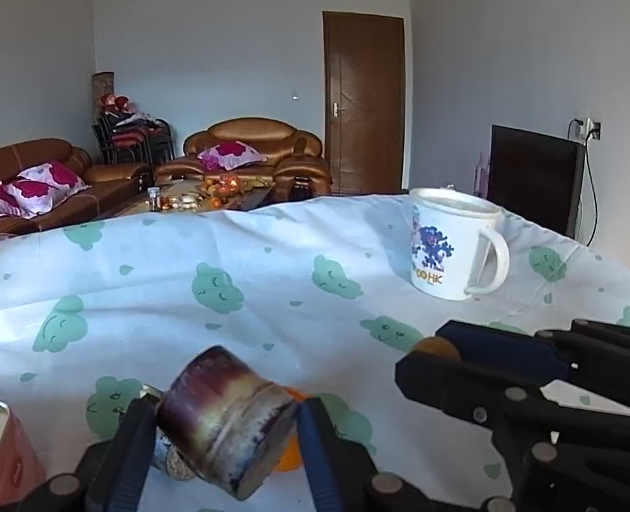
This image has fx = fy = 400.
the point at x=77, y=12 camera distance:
3.21 m
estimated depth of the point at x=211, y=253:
0.38 m
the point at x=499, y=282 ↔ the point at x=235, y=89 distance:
4.15 m
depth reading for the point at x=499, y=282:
0.36 m
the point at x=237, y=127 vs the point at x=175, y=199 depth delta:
1.76 m
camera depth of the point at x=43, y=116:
2.92 m
